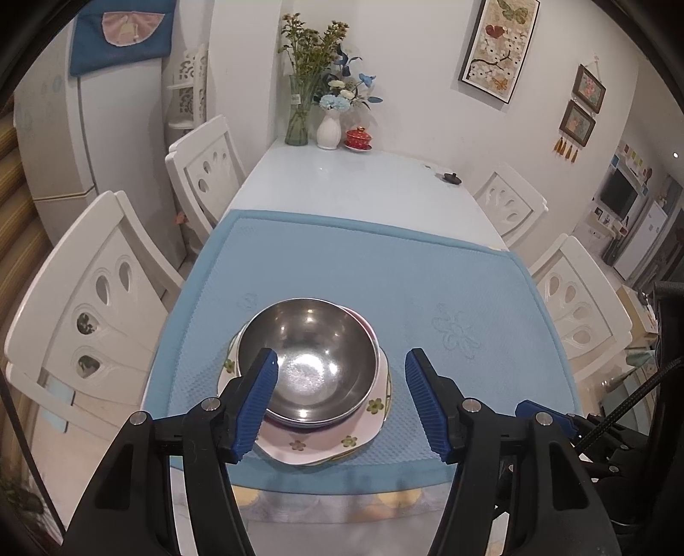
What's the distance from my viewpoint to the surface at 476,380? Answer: 13.7 in
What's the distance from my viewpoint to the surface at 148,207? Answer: 35.6 in
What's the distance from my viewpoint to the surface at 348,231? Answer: 20.9 in
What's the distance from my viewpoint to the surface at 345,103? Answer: 29.7 in
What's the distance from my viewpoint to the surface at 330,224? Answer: 21.1 in
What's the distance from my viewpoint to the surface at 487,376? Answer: 14.0 in
